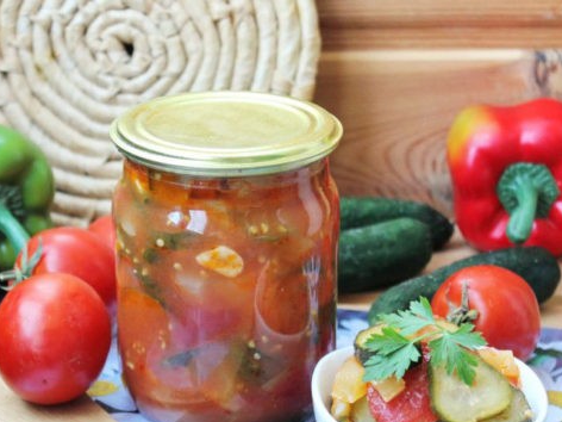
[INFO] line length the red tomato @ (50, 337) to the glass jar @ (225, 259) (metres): 0.080
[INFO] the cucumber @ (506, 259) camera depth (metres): 0.720
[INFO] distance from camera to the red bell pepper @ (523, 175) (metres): 0.772
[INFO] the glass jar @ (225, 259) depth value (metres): 0.595
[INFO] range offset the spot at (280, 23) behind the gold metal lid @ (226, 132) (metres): 0.170
